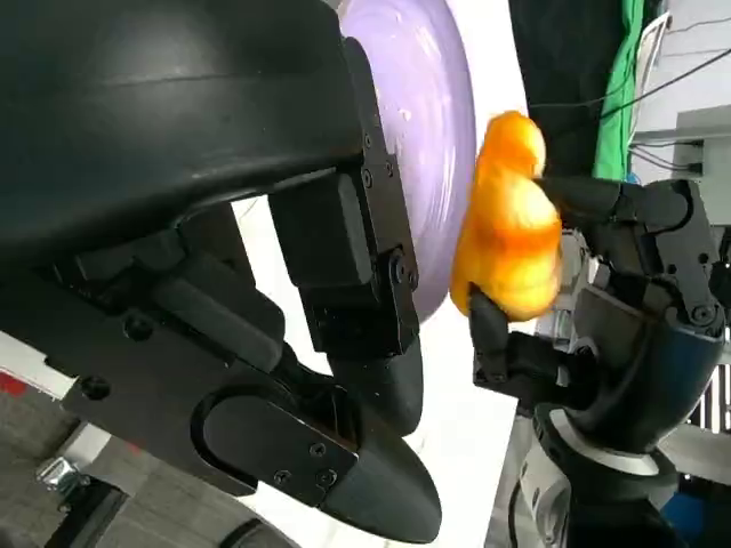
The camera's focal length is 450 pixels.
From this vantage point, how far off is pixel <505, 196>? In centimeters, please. I'd say 18.9 cm.
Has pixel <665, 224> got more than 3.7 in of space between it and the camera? Yes
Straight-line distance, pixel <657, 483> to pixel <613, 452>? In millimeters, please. ~21 mm
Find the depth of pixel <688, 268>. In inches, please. It's roughly 7.0 in from the lens.
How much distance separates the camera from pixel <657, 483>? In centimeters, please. Estimated at 19.3 cm.
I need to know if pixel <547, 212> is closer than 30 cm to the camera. Yes
